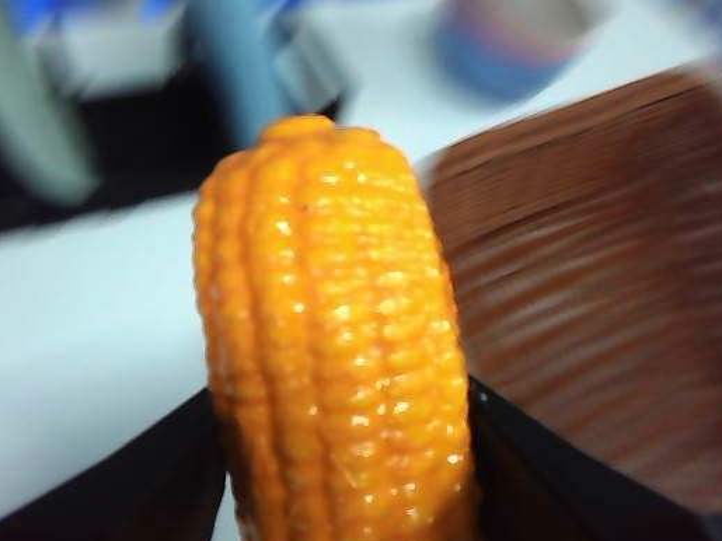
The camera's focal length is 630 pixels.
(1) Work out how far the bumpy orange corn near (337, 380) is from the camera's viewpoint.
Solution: ~9.7 cm
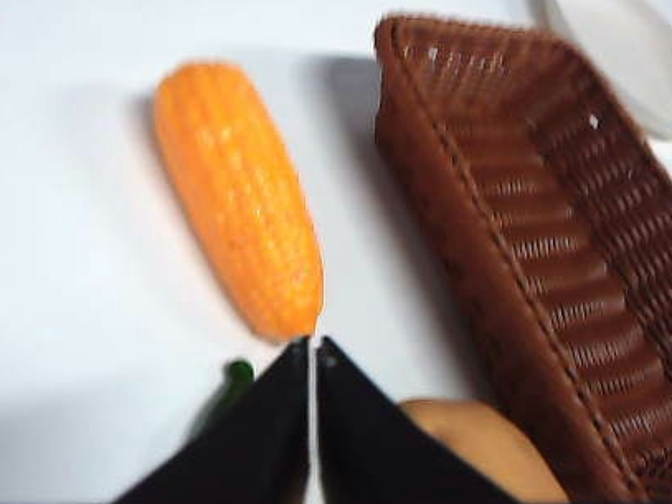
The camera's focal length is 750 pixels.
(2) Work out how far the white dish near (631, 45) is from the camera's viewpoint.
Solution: ~71.0 cm
